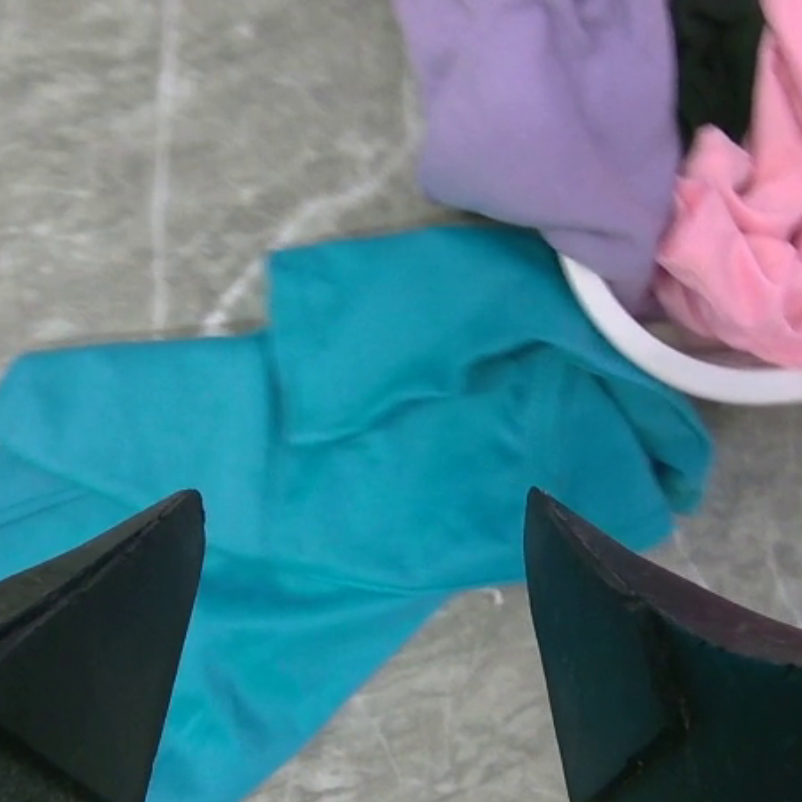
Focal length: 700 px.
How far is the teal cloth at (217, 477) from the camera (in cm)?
32.8
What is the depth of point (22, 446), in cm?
31.1
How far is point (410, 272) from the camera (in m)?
0.29
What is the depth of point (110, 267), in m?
0.33
